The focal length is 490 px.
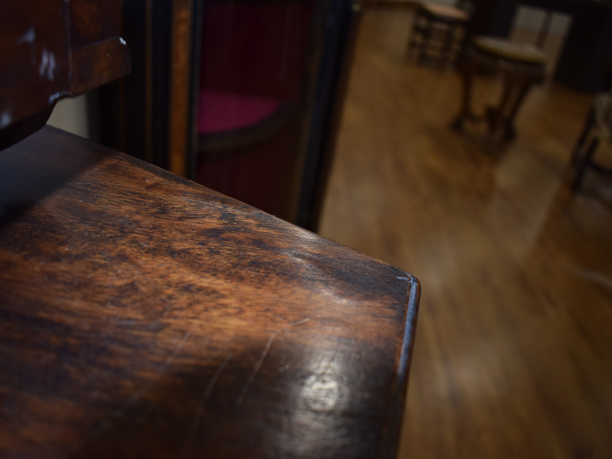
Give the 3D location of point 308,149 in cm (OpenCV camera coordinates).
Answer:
(1, -24, 147)

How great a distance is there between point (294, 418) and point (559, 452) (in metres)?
1.48

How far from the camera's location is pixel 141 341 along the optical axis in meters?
0.29

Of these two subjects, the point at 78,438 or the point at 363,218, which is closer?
the point at 78,438

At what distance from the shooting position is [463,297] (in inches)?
77.7

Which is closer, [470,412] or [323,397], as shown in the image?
[323,397]

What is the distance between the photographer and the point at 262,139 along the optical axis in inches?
59.8

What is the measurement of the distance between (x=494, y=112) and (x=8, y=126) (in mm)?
3691

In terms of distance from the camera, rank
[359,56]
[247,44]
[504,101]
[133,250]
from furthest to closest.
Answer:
1. [359,56]
2. [504,101]
3. [247,44]
4. [133,250]

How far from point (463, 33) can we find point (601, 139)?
2.96 meters

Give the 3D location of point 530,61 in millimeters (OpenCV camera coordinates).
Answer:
(1466, -1099, 3220)

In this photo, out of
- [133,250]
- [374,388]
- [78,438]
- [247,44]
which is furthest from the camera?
[247,44]

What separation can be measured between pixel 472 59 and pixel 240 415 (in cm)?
369

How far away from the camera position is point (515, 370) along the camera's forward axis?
65.7 inches

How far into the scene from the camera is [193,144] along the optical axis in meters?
1.07

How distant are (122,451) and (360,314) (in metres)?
0.16

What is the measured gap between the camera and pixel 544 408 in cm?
155

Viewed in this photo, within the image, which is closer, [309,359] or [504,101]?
[309,359]

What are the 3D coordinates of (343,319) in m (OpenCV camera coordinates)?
(0.02, 0.06, 0.32)

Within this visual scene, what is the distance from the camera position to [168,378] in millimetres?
273

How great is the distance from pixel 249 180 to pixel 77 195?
3.76 feet

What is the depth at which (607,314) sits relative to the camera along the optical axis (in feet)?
6.64

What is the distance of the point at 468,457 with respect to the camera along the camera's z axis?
1357 millimetres
